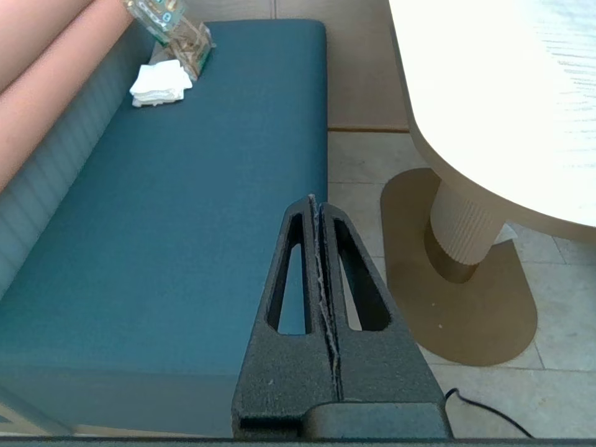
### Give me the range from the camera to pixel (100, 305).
61.0 cm

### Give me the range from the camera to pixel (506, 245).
126.1 cm

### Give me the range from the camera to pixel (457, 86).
46.7 cm

